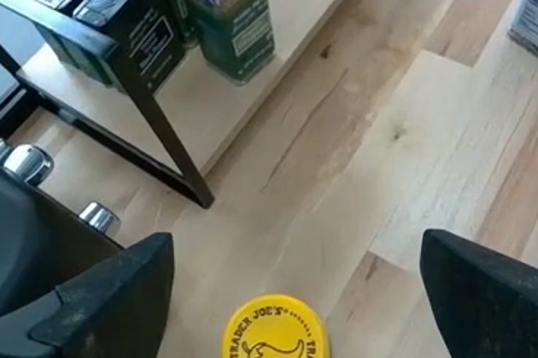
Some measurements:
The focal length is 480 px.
- Does the direction the gripper faces take it within 0.04 metres of the yellow-lidded jar @ x=277, y=341?
- nope
- how far do I still have to push forward to be even with the yellow-lidded jar @ x=277, y=341
- 0.077 metres
